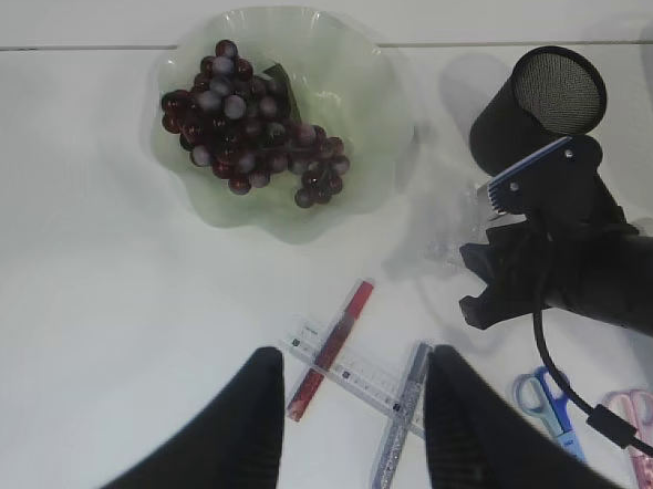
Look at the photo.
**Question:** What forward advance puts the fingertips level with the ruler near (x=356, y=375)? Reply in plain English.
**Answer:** 11.5 inches along the approach axis.

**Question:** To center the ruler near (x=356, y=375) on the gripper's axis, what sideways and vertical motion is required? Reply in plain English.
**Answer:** It's 0.2 inches right and 8.0 inches down in the gripper's frame.

